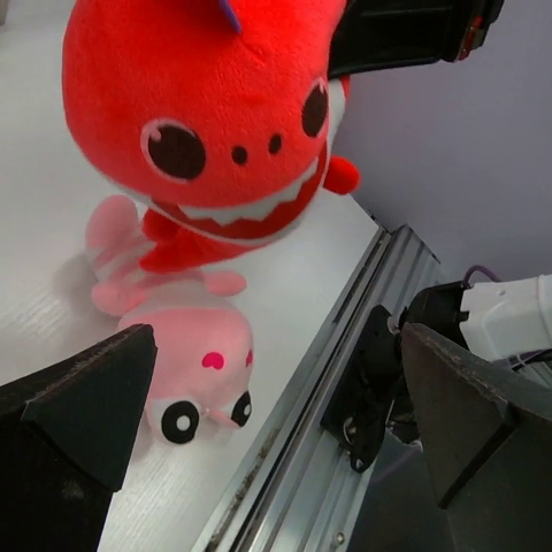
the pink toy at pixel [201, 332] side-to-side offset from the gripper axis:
left: 5.9 centimetres
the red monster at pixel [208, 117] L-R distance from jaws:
left: 2.3 centimetres
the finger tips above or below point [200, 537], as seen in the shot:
above
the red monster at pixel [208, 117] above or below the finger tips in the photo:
above
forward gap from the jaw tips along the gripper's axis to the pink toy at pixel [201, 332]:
8.8 centimetres
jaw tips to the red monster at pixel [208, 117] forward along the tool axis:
5.7 centimetres
